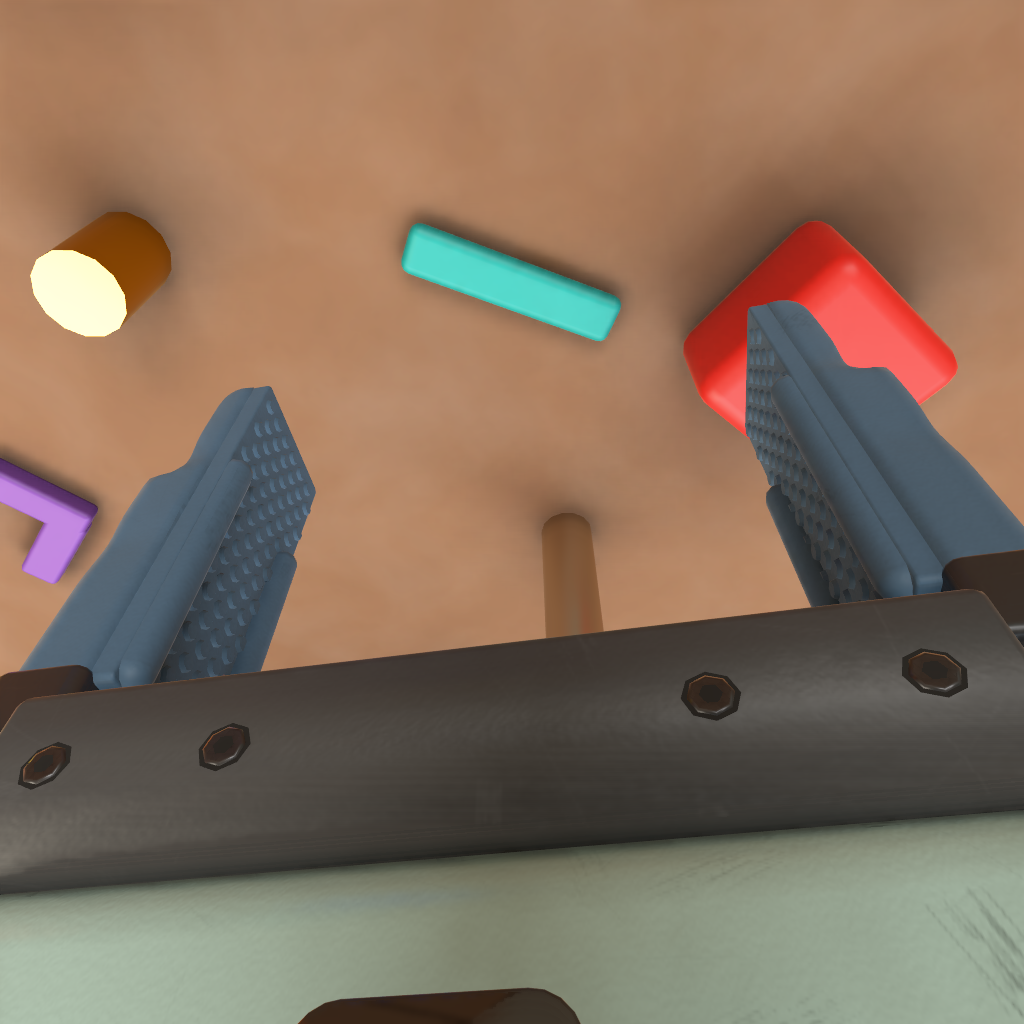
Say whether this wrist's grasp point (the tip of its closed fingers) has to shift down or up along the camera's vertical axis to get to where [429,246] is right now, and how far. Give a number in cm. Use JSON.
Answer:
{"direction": "up", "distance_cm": 4.8}

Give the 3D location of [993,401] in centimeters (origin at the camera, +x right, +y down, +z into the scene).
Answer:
(15.1, -3.5, 22.8)

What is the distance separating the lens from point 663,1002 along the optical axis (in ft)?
0.144

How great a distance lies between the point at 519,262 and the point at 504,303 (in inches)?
0.46

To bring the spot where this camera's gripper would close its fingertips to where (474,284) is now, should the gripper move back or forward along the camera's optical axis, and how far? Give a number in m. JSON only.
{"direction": "forward", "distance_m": 0.047}

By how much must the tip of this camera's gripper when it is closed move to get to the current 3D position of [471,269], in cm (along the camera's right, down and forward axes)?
(-1.1, -4.4, 4.5)

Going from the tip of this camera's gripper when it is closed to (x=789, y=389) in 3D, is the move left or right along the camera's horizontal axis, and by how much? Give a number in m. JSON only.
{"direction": "right", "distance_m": 0.043}

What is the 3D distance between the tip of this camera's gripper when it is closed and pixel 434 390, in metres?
0.080

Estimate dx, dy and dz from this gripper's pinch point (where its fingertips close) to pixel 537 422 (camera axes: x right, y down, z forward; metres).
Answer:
(0.008, -0.007, 0.082)

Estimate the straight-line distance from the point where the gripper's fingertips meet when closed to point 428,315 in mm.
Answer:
73

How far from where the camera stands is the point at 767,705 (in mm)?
59

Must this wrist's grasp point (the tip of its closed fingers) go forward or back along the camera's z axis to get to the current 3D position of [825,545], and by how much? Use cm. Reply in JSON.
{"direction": "back", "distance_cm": 4.4}

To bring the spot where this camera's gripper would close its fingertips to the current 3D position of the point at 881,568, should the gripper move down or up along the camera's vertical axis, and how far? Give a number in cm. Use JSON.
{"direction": "down", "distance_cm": 2.8}

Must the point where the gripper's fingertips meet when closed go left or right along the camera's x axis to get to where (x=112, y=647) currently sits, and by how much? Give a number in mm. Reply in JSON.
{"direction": "left", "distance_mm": 52}

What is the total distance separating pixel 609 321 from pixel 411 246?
0.191 ft

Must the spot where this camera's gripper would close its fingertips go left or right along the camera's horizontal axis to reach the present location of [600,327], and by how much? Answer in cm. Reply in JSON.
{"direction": "right", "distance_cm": 2.5}

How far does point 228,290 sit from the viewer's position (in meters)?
0.207

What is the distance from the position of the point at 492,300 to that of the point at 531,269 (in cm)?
1.4

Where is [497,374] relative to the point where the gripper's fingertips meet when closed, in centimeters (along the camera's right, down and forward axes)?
(-0.5, -2.0, 7.1)

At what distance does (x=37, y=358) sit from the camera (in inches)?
8.68
